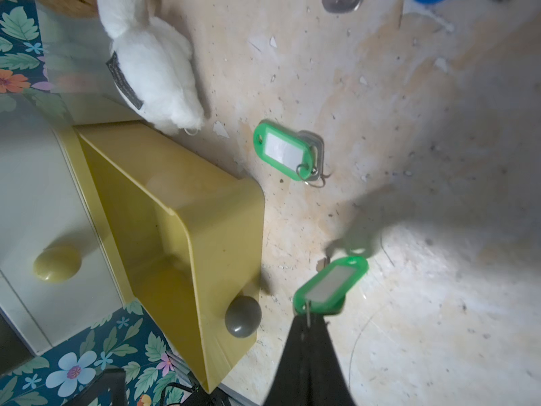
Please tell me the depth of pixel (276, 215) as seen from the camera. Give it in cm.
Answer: ~16.5 centimetres
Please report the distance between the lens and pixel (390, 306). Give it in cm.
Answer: ~12.1 centimetres
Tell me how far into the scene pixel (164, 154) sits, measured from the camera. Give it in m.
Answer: ~0.199 metres
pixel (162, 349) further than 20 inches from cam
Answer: Yes
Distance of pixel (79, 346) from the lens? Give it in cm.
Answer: ~67.7 centimetres
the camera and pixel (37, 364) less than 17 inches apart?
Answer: No
